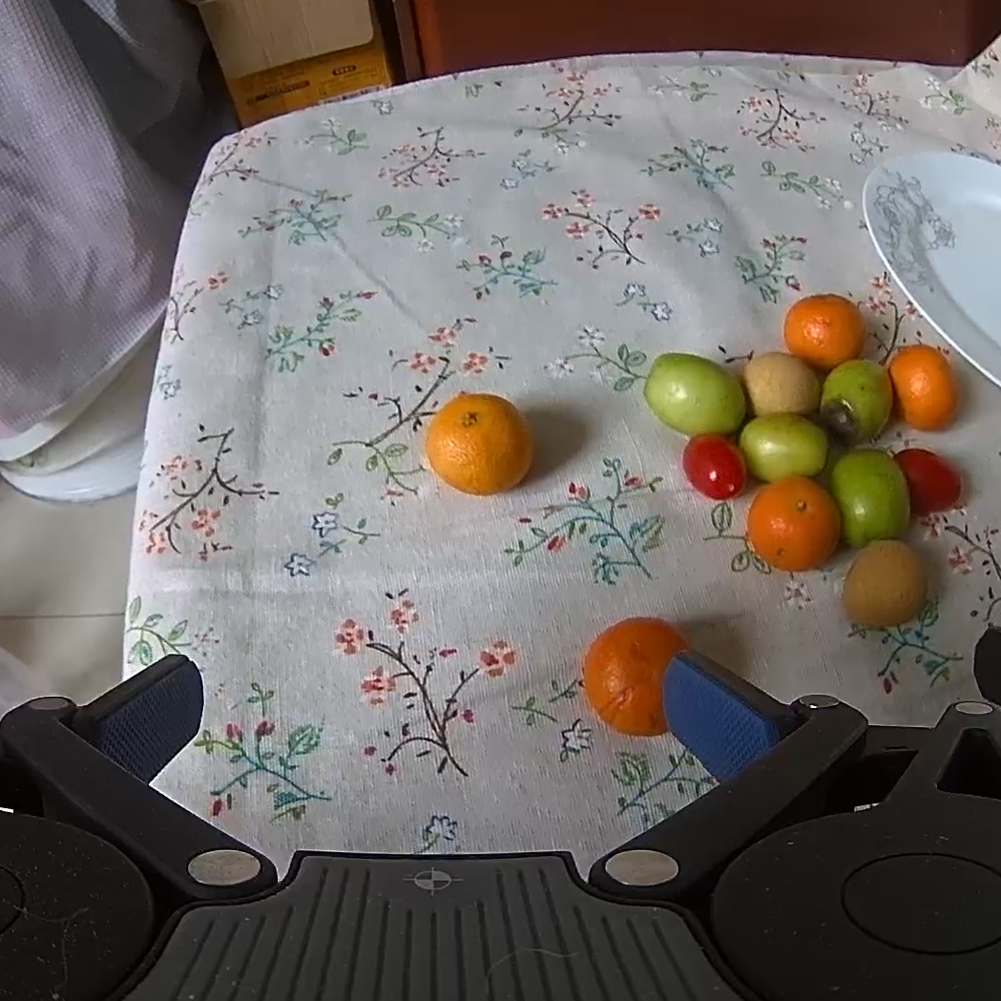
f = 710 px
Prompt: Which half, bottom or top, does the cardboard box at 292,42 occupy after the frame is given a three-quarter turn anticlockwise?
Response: Top.

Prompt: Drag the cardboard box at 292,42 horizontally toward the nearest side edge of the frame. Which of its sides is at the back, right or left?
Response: Right.

